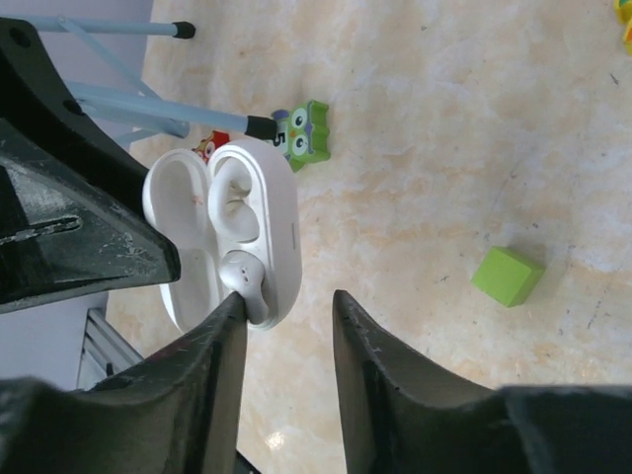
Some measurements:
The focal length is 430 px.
Depth to the small white earbud at (236, 270), please. Use centimetres. Just the number. Answer: 13.6
Using depth, how far is the small white earbud at (236, 270) from the green cube at (507, 276)? Use centimetres. Just the number. Answer: 16.4
The green cube at (507, 276) and the surface at (18, 367): which one is nearer to the camera? Answer: green cube at (507, 276)
